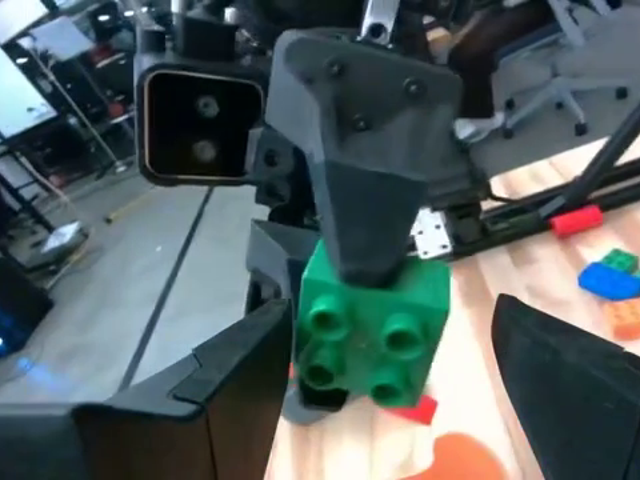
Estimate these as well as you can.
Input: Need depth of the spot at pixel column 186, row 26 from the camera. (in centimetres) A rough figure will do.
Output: That's 16 centimetres.
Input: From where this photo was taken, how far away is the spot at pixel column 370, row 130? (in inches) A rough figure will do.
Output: It's roughly 5 inches from the lens.
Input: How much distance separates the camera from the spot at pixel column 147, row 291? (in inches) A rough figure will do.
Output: Maybe 116 inches.
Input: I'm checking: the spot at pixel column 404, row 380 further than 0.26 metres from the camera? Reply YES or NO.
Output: NO
